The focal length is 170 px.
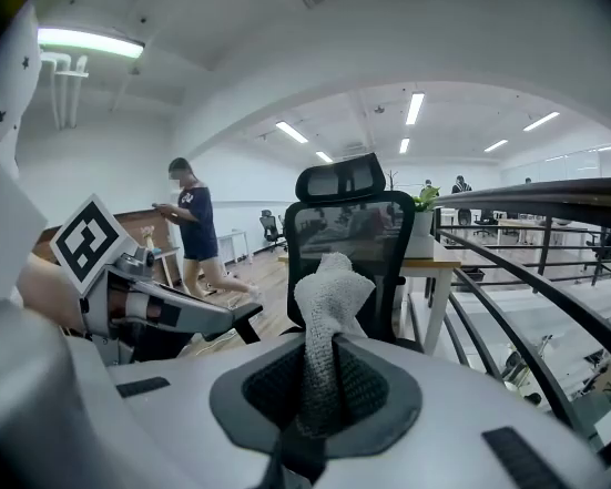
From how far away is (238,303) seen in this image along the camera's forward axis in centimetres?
194.2

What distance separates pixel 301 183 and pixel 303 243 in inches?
9.65

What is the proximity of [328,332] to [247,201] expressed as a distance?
4.512 metres

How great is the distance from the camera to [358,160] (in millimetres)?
557

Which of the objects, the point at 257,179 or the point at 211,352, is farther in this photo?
the point at 257,179

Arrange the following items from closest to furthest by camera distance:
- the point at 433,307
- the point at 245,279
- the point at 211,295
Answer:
1. the point at 433,307
2. the point at 211,295
3. the point at 245,279

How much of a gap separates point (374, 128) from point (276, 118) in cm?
269.7

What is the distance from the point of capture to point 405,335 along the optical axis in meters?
1.069

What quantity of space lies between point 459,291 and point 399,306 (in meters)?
0.636

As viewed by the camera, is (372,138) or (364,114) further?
(372,138)

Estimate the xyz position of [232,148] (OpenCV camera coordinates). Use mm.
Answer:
(-1766, -2287, 3562)

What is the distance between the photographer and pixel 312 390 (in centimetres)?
8.0

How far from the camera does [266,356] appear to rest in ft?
0.228

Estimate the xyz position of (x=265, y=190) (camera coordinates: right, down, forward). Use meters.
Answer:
(-1.162, -1.566, 4.693)

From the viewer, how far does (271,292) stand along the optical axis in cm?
217.6

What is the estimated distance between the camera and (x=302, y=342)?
0.092 m

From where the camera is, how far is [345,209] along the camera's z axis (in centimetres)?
59.1
